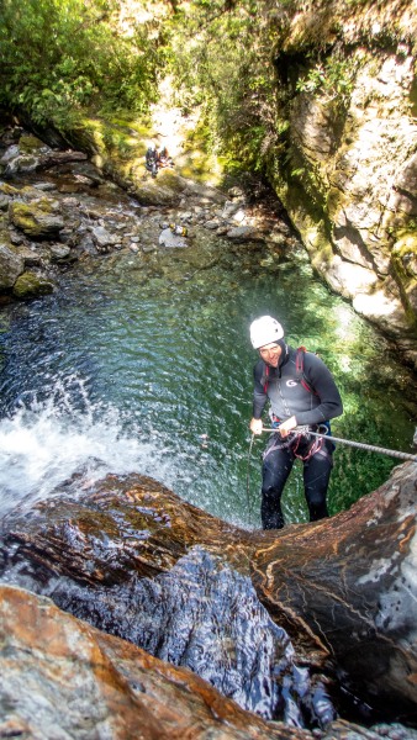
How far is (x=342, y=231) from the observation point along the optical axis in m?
10.2

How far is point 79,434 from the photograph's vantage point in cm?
738

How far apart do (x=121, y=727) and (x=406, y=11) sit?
35.4ft

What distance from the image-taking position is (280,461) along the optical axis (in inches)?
215

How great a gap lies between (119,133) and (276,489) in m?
16.5

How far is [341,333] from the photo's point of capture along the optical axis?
9.80m

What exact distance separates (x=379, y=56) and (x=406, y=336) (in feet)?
18.4

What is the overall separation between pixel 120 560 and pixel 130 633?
68cm

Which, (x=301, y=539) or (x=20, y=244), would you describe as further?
(x=20, y=244)

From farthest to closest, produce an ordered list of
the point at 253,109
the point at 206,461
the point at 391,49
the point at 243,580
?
the point at 253,109, the point at 391,49, the point at 206,461, the point at 243,580

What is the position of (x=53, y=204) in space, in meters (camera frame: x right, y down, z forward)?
(-5.13, -5.50, 14.28)

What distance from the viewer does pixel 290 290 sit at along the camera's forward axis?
1141 centimetres

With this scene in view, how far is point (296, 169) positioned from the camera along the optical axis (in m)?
11.8

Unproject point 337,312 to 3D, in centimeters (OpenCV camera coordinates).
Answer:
(312, -139, 1041)

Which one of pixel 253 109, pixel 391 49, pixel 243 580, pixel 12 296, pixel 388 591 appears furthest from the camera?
pixel 253 109

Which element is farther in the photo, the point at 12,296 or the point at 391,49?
the point at 12,296

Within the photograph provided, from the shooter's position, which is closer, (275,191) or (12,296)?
(12,296)

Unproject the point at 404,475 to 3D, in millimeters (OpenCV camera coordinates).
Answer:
(1661, 896, 3660)

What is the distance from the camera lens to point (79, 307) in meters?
10.7

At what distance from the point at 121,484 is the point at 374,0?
32.7 ft

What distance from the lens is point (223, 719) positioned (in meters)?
2.43

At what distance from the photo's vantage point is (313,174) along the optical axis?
11.1m

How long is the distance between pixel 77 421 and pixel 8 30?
728 inches
